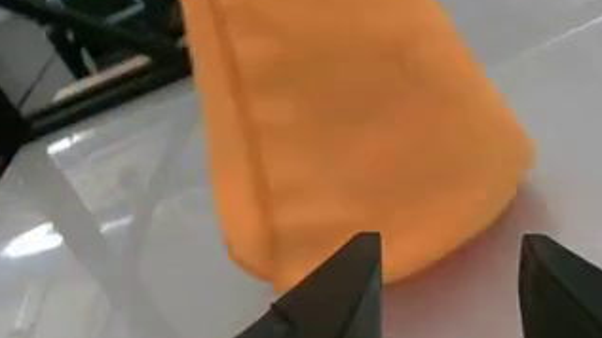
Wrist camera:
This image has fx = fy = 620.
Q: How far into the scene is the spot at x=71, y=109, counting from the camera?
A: 31.1 inches
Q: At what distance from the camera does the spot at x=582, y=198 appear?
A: 13.0 inches
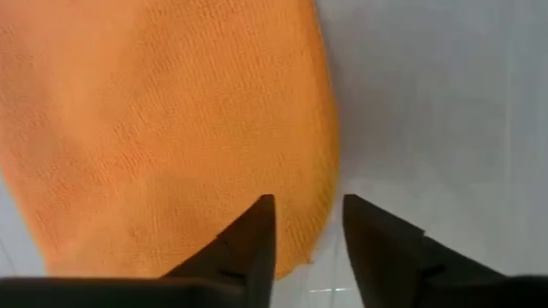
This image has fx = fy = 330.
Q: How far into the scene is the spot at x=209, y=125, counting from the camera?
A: 5.5 inches
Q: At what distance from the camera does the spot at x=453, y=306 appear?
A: 1.9 inches
